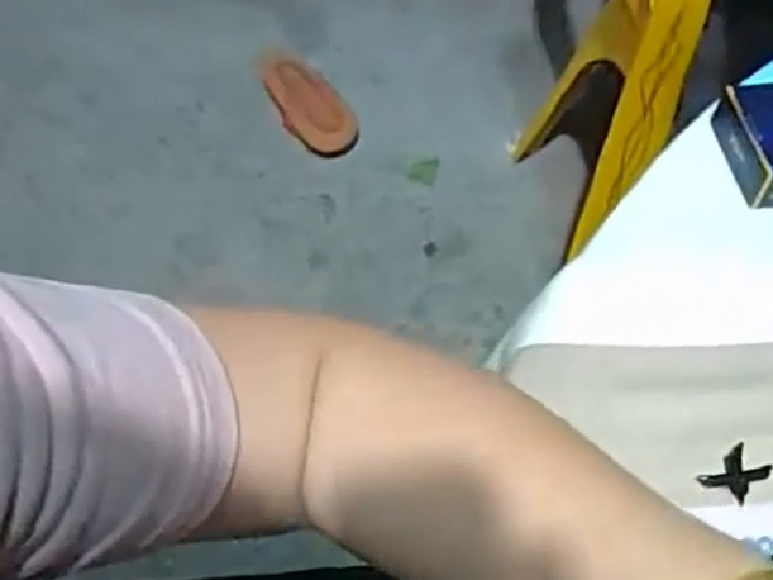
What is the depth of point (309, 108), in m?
1.46
